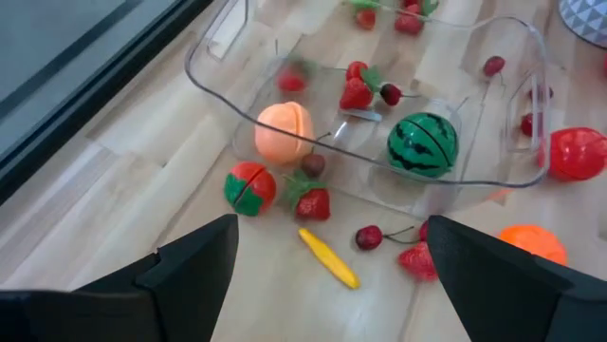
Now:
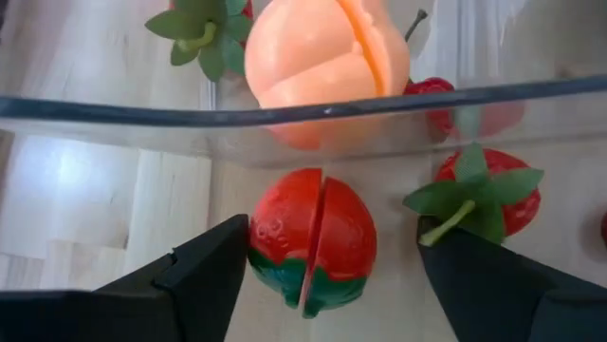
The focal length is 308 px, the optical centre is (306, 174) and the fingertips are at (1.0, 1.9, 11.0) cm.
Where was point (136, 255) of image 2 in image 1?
[166, 172]
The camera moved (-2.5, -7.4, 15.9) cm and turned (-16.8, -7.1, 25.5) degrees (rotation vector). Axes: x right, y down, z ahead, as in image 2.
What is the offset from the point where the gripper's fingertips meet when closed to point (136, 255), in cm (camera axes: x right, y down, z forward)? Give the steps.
Same point in image 1: (166, 172)
Lens distortion: small
Corrected for the turn = (166, 172) rotated by (16.8, 7.1, -25.5) degrees = (200, 136)
Shift in y = 136 − 255 = -119 px
Pixels from centre = 136 − 174 = -38 px
Depth = (focal length × move down − pixels from centre × move ahead) ÷ shift = (308 × (-7.4) − (-38) × 15.9) ÷ (-119) = (-2279.2 − (-604.2)) ÷ (-119) = -1675 ÷ (-119) = 14.1 cm
Right of the camera = (x − centre x) × depth ÷ focal length = (136 − 306) × 14.1 ÷ 308 = -7.8 cm
Down from the camera = (y − centre y) × depth ÷ focal length = (255 − 174) × 14.1 ÷ 308 = 3.7 cm
Offset = (right, down, depth) − fingertips = (-7.8, 3.7, 14.1) − (1.0, 1.9, 11.0) = (-8.8, 1.8, 3.1) cm
Would closing now pinch that exact spot? no
